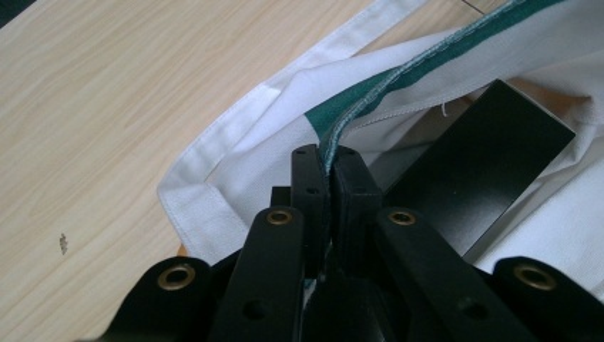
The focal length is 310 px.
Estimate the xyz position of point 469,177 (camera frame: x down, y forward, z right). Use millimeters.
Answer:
(3, 158, 86)

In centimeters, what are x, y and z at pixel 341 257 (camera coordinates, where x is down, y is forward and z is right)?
(2.4, 8.7, 1.1)

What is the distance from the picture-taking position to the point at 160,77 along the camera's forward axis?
260mm

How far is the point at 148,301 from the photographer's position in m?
0.054

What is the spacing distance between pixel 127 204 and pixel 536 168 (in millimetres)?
267

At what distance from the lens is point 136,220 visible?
0.231m

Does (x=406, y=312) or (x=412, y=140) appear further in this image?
(x=412, y=140)

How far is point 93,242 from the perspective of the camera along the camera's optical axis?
0.756ft

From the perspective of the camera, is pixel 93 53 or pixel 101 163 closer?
pixel 101 163

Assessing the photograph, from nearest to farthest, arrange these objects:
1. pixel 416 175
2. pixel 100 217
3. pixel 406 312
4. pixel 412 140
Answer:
pixel 406 312
pixel 416 175
pixel 412 140
pixel 100 217

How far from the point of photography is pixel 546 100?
0.631ft

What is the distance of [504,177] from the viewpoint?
0.157m

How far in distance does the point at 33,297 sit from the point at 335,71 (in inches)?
10.69

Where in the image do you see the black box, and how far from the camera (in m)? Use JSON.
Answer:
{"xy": [479, 167], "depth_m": 0.159}

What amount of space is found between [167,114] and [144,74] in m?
0.046

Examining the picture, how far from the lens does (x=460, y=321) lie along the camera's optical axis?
4.8 cm

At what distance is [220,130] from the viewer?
0.237m

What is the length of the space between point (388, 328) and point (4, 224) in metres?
0.306
